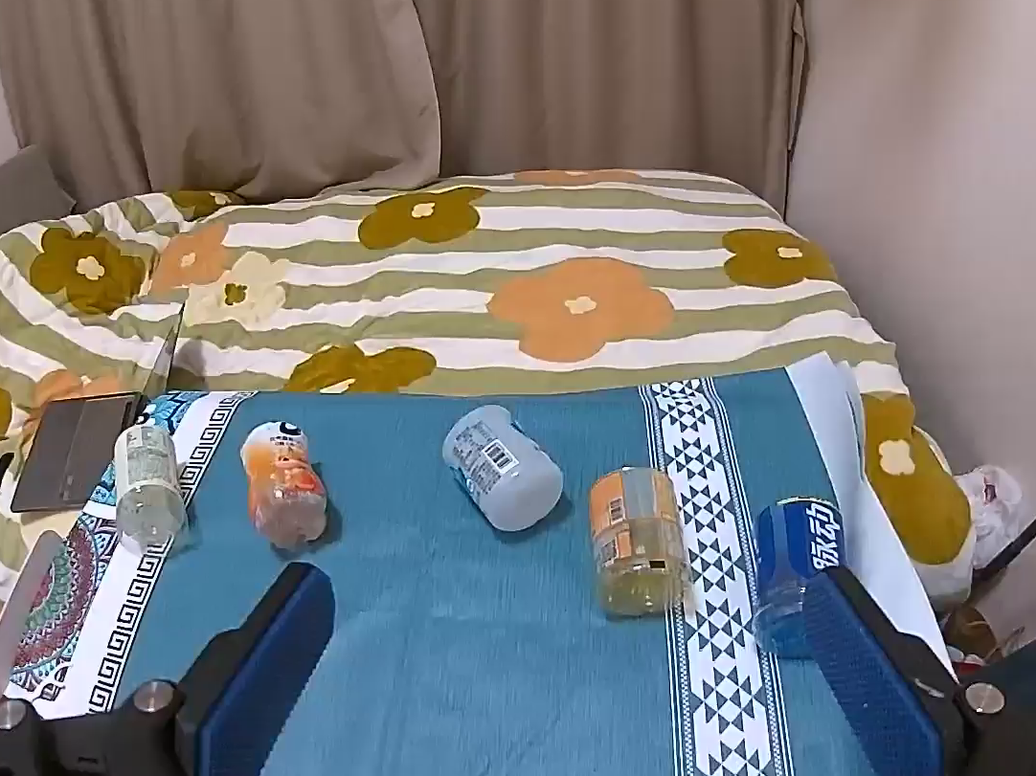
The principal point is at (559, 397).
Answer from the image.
**Question:** Measured from the camera, what are the coordinates of the orange-printed bottle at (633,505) along x right, y down, z forward? Please use cm.
**Answer:** (4.4, 6.1, 36.2)

